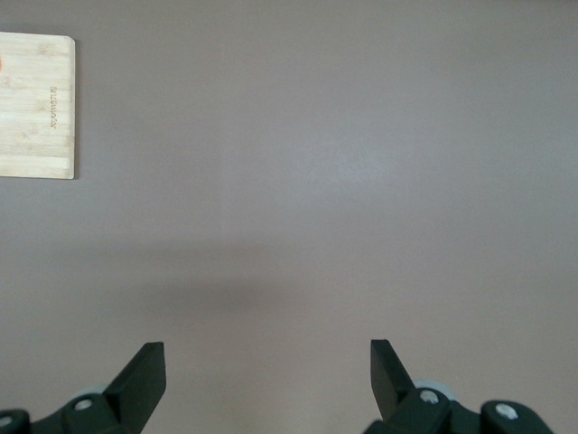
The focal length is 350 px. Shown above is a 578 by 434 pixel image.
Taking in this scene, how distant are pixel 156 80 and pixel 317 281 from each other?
45.1 cm

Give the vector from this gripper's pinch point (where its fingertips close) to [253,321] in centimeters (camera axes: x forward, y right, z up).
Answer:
(46.8, -5.8, -12.6)

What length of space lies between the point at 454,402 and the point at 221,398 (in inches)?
24.53

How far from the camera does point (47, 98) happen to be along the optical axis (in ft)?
1.930

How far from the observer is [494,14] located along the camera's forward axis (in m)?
0.601

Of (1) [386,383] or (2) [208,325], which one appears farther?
(2) [208,325]

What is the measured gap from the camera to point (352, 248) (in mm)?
625

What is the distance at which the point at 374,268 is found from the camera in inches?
24.72

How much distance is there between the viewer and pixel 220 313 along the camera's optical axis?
63.0 cm

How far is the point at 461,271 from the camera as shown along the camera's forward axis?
629 millimetres

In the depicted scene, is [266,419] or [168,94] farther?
[266,419]

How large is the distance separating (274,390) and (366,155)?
1.498ft

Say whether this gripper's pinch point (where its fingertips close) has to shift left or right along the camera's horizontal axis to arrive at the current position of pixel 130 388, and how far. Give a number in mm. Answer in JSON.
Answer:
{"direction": "left", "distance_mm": 44}

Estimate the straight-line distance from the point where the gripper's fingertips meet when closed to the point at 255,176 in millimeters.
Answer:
473

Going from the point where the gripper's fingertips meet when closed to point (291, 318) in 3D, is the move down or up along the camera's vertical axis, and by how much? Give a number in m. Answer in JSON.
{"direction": "down", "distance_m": 0.121}

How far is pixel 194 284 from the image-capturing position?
0.626m

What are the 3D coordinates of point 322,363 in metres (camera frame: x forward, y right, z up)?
(0.638, 0.058, -0.266)

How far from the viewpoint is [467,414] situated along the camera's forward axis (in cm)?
10.5

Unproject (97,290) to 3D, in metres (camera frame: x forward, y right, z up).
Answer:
(0.626, -0.350, -0.130)

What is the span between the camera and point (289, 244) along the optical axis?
0.623 meters

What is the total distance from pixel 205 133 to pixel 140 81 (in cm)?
14.3

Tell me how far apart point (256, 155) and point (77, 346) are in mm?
476

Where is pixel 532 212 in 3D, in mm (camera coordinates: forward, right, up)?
(623, 434, 10)

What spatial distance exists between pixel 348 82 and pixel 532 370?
62.5 cm

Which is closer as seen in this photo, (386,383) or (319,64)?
(386,383)
